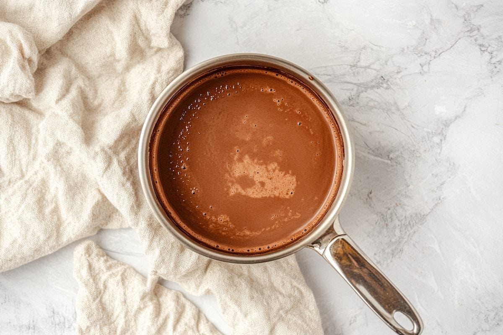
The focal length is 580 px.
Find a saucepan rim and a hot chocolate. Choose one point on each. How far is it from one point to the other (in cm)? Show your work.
Saucepan rim: at (260, 62), depth ≈ 44.1 cm
Hot chocolate: at (246, 160), depth ≈ 45.4 cm
Gap across the image ≈ 7.4 cm
Depth gap = 45.4 - 44.1 = 1.3 cm
Distance = √(gap across the image² + depth gap²) = √(7.4² + 1.3²) = 7.5 cm
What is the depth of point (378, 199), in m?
0.51
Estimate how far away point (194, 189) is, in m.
0.46
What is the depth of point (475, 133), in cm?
50.3
